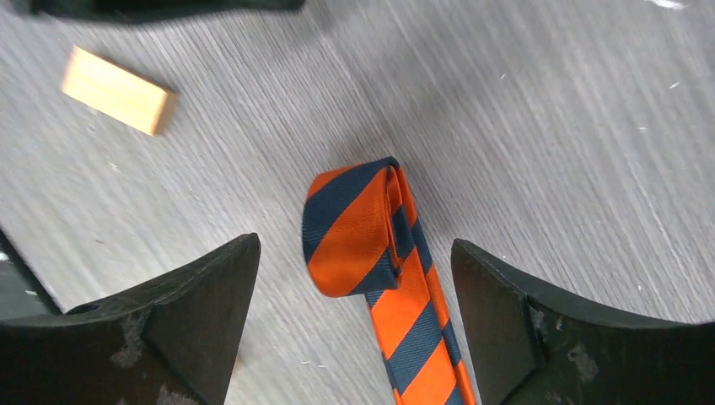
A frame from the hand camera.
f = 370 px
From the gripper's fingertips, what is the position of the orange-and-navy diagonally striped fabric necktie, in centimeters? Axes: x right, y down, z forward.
(0.6, 0.3, -0.4)
